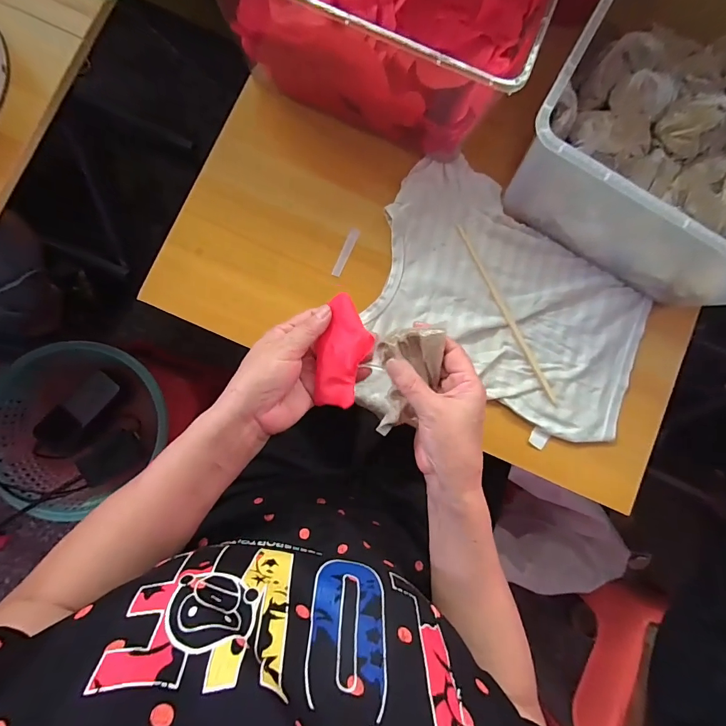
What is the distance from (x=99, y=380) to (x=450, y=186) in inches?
21.65

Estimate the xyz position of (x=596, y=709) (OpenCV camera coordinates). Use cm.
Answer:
(37.5, 55.6, 62.6)

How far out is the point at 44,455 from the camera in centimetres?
58.3

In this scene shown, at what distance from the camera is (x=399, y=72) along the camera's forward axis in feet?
1.250

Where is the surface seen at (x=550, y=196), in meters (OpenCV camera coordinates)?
(0.195, -0.174, 0.406)

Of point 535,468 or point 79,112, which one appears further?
point 79,112

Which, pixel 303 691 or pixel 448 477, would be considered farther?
pixel 448 477

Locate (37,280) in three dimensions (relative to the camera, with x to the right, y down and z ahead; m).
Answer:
(-0.479, -0.122, 0.575)

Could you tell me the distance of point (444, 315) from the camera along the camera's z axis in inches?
17.38

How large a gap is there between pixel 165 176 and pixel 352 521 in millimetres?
788

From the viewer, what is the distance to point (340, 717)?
190 mm

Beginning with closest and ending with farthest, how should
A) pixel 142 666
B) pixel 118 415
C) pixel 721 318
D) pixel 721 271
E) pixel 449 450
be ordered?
pixel 142 666, pixel 449 450, pixel 721 271, pixel 118 415, pixel 721 318

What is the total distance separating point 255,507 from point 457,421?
0.233 meters

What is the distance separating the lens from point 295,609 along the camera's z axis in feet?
0.784

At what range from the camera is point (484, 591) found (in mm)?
330

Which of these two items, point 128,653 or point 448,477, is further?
point 448,477

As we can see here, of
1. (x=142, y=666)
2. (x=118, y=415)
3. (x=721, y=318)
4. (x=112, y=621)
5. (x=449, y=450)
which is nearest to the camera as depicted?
(x=142, y=666)

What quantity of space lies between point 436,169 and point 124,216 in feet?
2.097

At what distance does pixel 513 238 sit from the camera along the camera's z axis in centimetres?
45.2

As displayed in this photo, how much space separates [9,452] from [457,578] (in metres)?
0.621

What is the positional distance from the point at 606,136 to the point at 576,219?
0.316ft

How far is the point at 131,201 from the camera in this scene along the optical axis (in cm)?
76.2

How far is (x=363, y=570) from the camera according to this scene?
282 millimetres
